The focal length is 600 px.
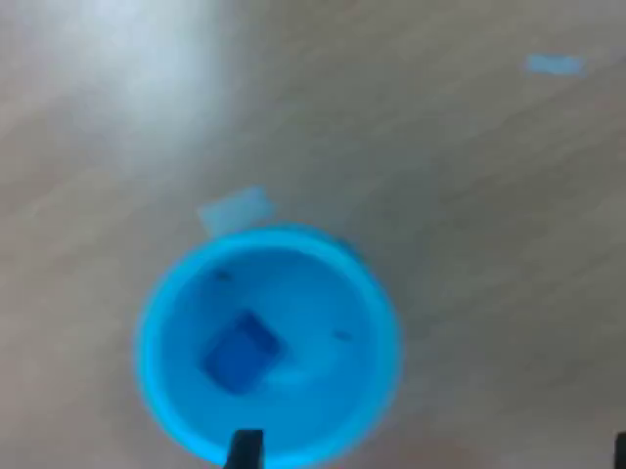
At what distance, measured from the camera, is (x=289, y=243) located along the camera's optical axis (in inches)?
8.81

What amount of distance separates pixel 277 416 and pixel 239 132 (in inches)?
5.33

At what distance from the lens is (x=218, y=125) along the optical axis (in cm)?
28.9

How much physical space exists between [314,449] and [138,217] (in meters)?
0.143

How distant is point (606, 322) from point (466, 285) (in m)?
0.073

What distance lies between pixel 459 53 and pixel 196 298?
0.169 m

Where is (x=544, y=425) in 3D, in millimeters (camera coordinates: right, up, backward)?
(122, -99, -317)

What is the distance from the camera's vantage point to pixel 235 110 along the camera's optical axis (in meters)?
0.288

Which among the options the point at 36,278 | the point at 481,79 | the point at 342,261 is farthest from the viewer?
the point at 36,278

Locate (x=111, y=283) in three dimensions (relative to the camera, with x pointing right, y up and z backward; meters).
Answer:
(-0.102, -0.024, -0.308)

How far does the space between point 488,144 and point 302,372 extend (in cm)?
14.5

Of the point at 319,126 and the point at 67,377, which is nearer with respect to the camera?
the point at 319,126

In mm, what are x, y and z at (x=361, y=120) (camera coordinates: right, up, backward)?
(24, 56, -287)

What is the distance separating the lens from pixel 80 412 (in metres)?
0.324

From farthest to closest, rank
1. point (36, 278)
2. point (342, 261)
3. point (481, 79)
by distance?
1. point (36, 278)
2. point (481, 79)
3. point (342, 261)

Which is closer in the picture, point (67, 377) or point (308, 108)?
point (308, 108)

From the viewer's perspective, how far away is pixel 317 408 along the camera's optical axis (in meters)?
0.271

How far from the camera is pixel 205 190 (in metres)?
0.296

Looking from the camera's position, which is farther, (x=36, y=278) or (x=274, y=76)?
(x=36, y=278)

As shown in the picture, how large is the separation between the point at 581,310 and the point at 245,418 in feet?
0.571

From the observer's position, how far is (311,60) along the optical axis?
281 millimetres

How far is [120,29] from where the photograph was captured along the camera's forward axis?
28.1 centimetres

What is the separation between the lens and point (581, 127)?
11.20 inches
